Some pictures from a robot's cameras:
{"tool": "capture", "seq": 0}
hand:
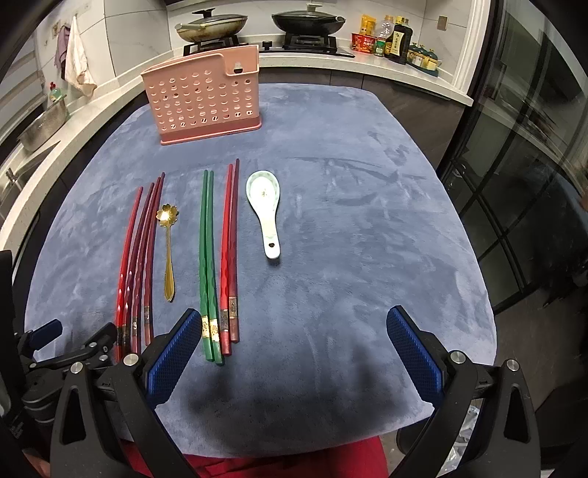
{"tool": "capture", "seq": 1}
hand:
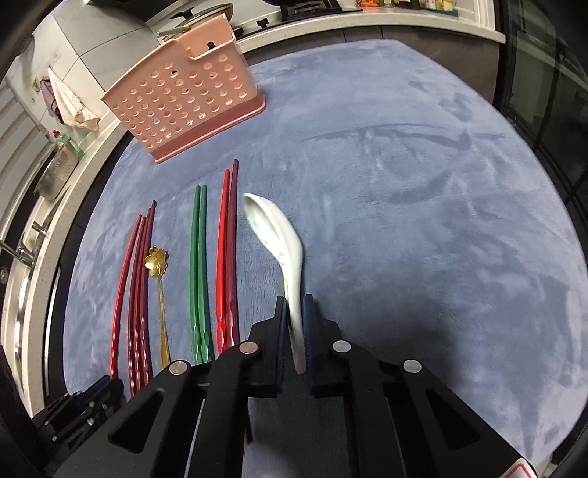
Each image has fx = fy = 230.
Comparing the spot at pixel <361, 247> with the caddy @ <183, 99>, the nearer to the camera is the spot at pixel <361, 247>.
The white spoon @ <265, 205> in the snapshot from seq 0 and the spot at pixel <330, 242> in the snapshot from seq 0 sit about 81 mm from each other.
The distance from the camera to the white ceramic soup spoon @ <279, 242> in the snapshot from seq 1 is 146 mm.
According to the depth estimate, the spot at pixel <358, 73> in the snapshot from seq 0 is 610 mm from the camera.
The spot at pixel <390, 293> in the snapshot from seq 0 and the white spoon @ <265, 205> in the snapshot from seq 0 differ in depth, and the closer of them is the spot at pixel <390, 293> in the snapshot from seq 0.
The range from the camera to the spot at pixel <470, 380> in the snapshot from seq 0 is 49 mm.
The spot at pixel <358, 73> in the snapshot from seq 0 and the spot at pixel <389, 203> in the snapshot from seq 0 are 664 mm apart.
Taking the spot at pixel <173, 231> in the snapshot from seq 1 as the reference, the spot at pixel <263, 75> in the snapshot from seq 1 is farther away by 126 mm.
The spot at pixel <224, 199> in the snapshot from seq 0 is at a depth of 260 mm.
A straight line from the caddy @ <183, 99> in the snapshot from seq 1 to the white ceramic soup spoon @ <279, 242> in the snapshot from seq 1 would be 221 mm long.
